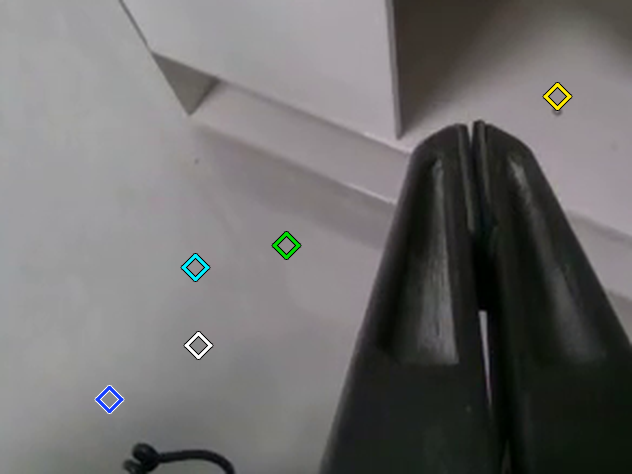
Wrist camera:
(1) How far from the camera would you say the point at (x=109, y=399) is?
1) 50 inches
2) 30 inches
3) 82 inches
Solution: 2
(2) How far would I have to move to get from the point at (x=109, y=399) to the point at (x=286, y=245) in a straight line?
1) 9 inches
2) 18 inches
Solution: 1
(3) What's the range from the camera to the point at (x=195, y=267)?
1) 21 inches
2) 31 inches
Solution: 2
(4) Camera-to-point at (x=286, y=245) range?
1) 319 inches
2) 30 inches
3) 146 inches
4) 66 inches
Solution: 2
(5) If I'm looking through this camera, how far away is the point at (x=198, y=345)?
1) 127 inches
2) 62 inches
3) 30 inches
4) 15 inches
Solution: 3
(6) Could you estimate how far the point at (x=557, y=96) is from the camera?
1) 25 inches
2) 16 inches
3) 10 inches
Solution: 1
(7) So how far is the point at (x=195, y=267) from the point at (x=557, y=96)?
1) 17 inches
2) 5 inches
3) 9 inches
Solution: 1
